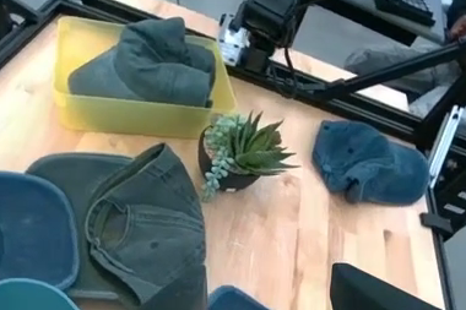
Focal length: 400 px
Ranking the keyboard near (400,1) and the blue denim cap near (373,168) by depth, the farther comes out as the keyboard.
At its longest, the blue denim cap near (373,168) measures roughly 20.3 cm.
